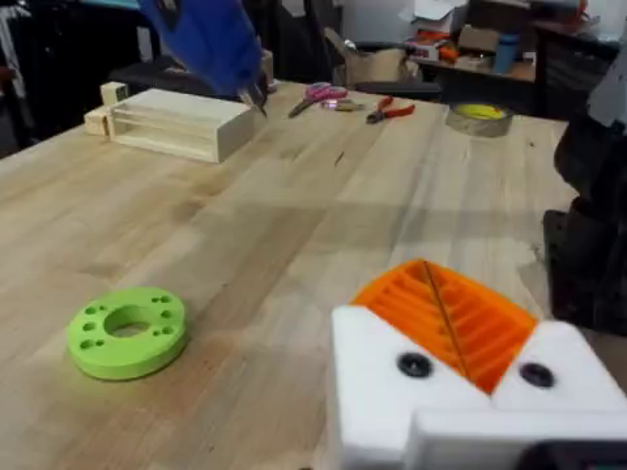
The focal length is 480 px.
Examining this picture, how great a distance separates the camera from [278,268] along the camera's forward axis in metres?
0.467

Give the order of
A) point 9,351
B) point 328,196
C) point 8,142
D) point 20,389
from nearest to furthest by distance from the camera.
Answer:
point 20,389, point 9,351, point 328,196, point 8,142

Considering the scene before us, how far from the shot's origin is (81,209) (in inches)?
21.48

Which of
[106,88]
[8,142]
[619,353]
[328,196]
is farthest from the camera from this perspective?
[8,142]

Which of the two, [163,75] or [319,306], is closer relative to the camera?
[319,306]

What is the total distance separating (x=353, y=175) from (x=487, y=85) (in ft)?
5.207

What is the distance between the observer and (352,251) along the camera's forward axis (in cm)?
49.7

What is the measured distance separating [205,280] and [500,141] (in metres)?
0.558

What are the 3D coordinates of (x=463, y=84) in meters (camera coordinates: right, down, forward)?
(0.628, -0.633, 2.010)

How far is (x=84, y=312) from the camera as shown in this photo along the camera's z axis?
1.220 ft

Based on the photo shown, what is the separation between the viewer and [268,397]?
338mm

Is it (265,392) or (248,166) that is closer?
(265,392)

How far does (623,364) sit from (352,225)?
28.3cm

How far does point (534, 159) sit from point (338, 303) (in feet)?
1.514

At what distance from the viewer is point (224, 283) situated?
0.442 metres

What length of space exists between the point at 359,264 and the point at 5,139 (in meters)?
2.967

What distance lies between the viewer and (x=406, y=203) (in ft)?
1.934

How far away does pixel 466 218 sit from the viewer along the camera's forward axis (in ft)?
1.852

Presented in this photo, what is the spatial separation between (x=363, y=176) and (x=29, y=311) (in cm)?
42.2

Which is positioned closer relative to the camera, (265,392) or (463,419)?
(463,419)

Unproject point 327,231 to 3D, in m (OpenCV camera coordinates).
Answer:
(0.015, -0.004, 0.527)

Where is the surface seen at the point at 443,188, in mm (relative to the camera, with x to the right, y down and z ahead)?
(171, -61, 628)

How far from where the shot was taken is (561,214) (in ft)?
1.848
